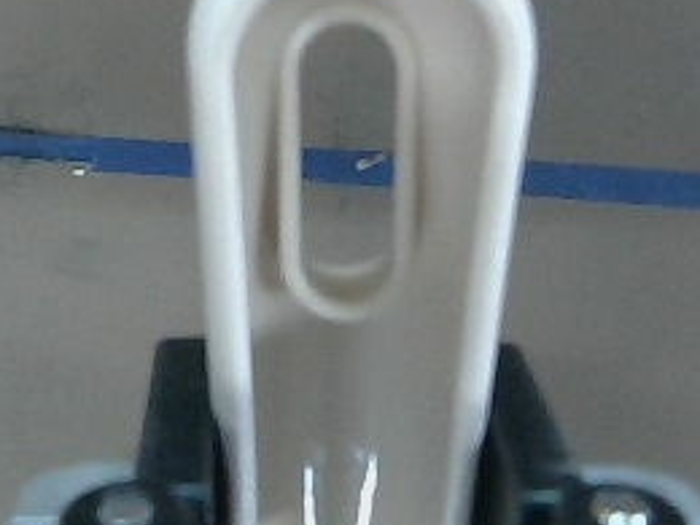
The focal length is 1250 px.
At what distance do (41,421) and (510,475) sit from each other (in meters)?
0.237

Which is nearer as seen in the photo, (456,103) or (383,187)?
(456,103)

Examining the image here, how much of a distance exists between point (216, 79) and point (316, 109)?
0.628ft

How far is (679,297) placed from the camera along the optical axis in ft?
1.088

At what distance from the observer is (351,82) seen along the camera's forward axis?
30.3 centimetres

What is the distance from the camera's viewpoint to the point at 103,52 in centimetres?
29.8

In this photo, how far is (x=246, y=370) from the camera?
0.435ft

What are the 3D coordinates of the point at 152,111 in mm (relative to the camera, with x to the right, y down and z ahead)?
(-49, -37, 305)

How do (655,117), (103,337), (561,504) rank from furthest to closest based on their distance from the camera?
(103,337) > (655,117) > (561,504)

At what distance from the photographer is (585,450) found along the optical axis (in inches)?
13.78

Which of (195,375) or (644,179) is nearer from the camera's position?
(195,375)

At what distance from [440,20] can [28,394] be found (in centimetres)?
24.3

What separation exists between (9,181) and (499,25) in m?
0.216

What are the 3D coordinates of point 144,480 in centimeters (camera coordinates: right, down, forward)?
(-1.9, 2.0, 11.4)

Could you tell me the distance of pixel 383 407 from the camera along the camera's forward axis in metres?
0.151

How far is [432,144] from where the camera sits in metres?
0.133

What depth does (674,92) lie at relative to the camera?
308 mm

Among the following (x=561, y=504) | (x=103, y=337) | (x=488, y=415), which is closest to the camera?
(x=561, y=504)

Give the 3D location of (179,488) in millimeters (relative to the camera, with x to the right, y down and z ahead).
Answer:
(-16, 21, 118)

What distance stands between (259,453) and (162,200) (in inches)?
6.78

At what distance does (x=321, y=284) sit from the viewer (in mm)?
147

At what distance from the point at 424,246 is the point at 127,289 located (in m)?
0.198

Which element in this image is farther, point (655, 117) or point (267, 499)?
point (655, 117)
